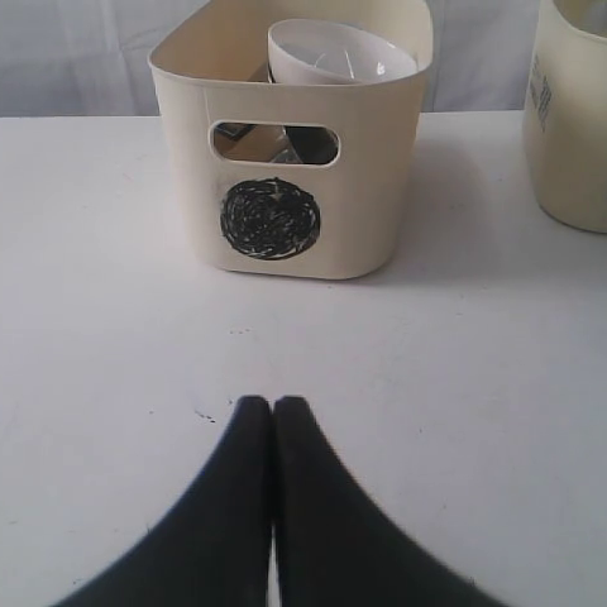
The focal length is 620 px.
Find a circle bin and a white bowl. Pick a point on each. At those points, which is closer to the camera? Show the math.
Circle bin: at (267, 218), depth: about 40.5 cm
White bowl: at (311, 51), depth: about 47.9 cm
Comparison: 40.5 < 47.9
Closer: circle bin
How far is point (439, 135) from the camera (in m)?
0.652
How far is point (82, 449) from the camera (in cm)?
32.0
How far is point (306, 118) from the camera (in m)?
0.352
